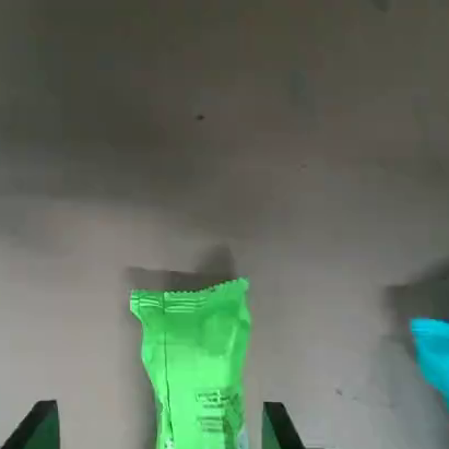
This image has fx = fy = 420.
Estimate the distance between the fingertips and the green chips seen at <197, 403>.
0.029 m
